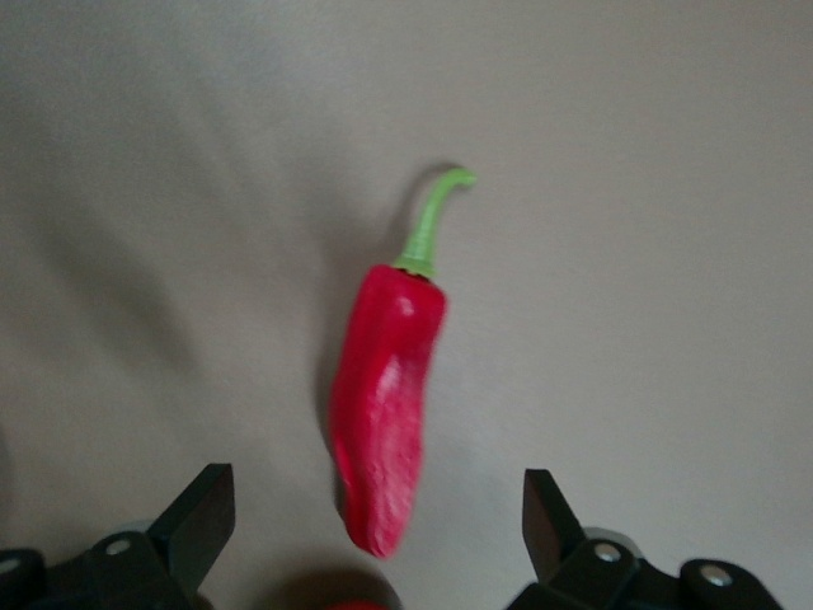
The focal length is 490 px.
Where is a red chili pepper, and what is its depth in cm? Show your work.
Location: (396, 318)
Opposite edges: (343, 348), (428, 364)
Size in pixels = √((428 − 343)² + (364 − 348)²) = 86 px
Actual size ≈ 3.3 cm
Distance from the camera = focal length × actual size ÷ size in pixels = 490 × 3.3 ÷ 86 = 18.8 cm
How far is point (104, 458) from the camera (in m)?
0.20
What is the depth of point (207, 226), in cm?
18.9
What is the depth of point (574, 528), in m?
0.12
